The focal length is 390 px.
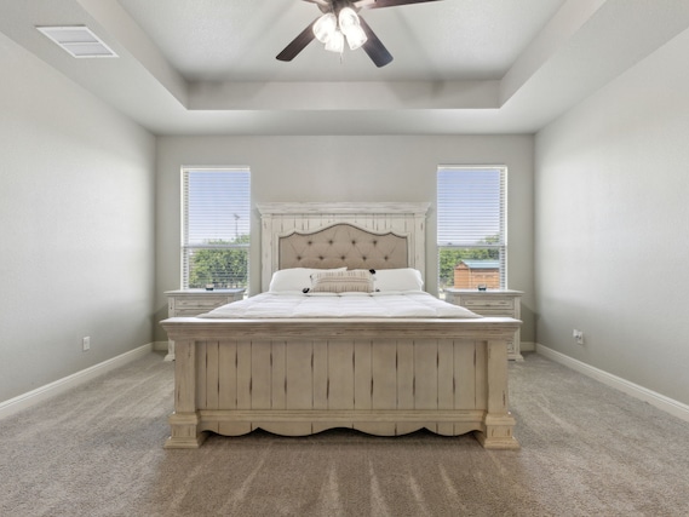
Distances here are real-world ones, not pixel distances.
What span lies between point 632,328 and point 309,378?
8.54ft

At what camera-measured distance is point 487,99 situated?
3.90 metres

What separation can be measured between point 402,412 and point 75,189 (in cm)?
317

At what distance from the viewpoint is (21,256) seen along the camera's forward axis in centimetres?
265

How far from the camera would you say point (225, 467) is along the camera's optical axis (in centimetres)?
188

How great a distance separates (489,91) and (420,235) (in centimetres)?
164

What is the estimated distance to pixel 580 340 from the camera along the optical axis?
3773 millimetres

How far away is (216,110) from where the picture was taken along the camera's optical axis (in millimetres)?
3842

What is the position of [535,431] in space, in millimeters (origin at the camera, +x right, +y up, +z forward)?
(1129, -1025, 2356)

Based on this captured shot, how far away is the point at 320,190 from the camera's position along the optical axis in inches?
183

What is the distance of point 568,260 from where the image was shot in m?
4.01

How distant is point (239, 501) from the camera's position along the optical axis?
161 cm

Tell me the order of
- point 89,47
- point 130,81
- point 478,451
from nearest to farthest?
point 478,451 → point 89,47 → point 130,81

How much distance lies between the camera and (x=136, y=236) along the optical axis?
13.7 feet

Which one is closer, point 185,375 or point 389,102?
point 185,375

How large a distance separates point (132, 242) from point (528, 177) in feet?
15.1

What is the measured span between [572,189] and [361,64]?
7.83ft

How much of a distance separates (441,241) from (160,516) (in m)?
3.96

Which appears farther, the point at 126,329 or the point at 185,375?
the point at 126,329

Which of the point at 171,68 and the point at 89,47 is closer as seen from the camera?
the point at 89,47

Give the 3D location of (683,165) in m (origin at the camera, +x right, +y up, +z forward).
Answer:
(2.24, 0.62, 2.68)

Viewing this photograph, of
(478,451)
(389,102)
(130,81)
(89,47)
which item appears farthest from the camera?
(389,102)

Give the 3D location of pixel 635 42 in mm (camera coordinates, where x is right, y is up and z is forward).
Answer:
(1990, 1480, 2760)
